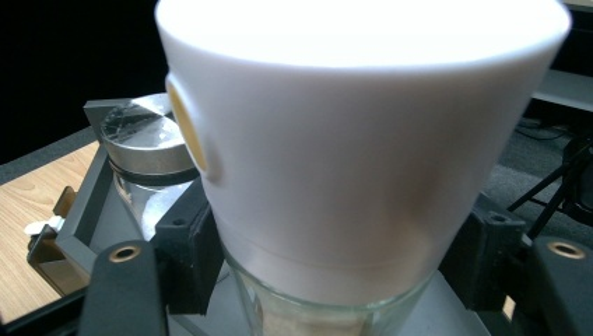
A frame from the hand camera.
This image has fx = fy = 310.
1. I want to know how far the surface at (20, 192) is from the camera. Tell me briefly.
It's roughly 38.8 cm from the lens.
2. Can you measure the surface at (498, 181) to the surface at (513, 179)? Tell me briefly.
Roughly 8.9 cm.
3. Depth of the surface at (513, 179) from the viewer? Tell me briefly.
The surface at (513, 179) sits about 152.5 cm away.
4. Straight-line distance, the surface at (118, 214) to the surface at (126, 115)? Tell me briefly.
approx 11.6 cm
